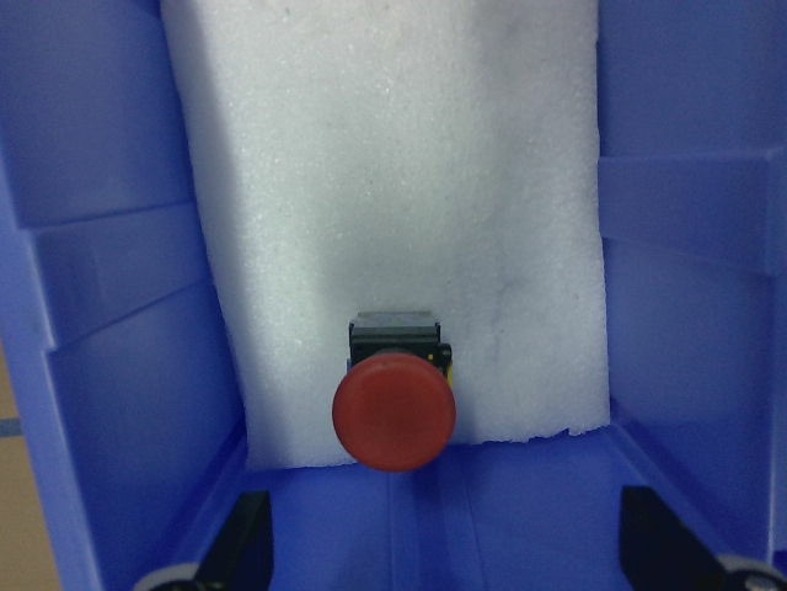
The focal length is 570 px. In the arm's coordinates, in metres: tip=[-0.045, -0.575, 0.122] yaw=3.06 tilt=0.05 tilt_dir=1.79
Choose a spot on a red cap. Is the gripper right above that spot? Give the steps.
Red cap: pixel (395, 411)
Spot straight below the gripper: (423, 392)
Error right in the picture ≈ -0.013 m
Error up in the picture ≈ 0.021 m (measured in the arm's xy plane; from this camera angle, the point appears below the landing spot)
Picture right, in the arm's axes = (cos(yaw), sin(yaw)) = (cos(3.06), sin(3.06)) = (-0.997, 0.082)
Picture up, in the arm's axes = (-sin(yaw), cos(yaw)) = (-0.082, -0.997)
Move = error right × picture right + error up × picture up = -0.013 × (-0.997, 0.082) + 0.021 × (-0.082, -0.997) = (0.011, -0.022) m
Goal = tip + move = (-0.045, -0.575) + (0.011, -0.022) = (-0.034, -0.597) m
Distance to move = √(0.011² + (-0.022)²) = 0.025 m
Lined up (within 0.02 m)? 0.025 ≥ 0.02, so no
